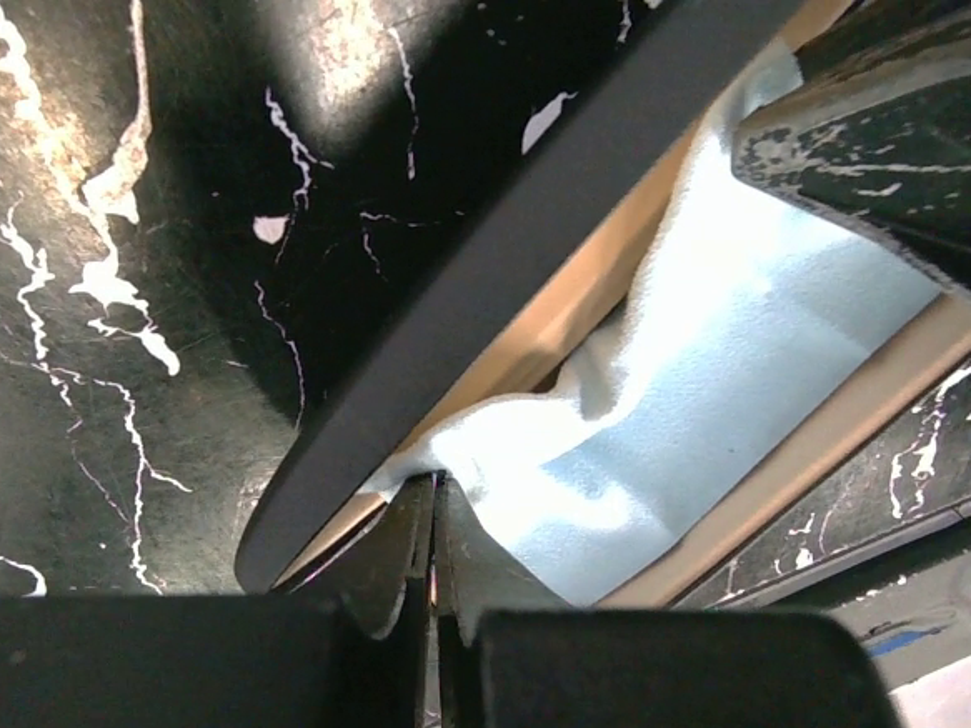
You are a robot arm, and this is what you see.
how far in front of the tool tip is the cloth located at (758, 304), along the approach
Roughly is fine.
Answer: 3 centimetres.
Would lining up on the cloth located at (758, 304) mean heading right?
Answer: Yes.
